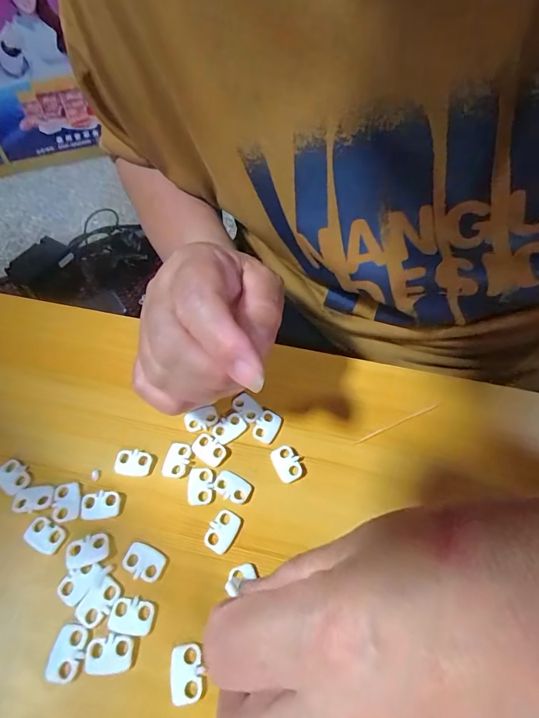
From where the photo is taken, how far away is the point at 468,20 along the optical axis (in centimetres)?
14.8

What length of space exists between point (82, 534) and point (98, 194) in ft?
4.382

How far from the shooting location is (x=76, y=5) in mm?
210

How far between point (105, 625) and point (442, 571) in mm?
141

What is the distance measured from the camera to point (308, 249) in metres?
0.211

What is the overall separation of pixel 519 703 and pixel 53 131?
1624 mm

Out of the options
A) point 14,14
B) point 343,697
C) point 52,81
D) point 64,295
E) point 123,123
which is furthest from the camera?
point 52,81

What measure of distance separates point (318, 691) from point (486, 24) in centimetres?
23.5

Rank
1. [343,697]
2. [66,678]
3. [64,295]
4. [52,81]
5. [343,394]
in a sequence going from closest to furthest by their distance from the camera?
[343,697] → [66,678] → [343,394] → [64,295] → [52,81]

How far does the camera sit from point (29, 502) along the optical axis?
18.5cm

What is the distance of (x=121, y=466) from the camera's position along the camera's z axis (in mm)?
198

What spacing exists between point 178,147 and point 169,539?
24.3cm

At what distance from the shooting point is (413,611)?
102 millimetres

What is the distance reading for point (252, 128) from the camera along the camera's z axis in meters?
0.183

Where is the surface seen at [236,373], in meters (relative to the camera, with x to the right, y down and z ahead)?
(-0.014, 0.006, 0.152)

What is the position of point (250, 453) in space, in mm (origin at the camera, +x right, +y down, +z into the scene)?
(-11, 51, 207)

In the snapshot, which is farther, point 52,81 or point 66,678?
point 52,81

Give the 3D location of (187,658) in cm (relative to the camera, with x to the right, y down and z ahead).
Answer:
(-3.4, 12.2, 15.7)

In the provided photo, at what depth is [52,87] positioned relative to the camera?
1148mm

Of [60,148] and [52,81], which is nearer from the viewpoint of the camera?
[52,81]

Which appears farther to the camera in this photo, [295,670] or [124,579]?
[124,579]

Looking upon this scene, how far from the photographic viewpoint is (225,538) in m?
0.182

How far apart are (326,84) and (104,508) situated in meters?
0.231
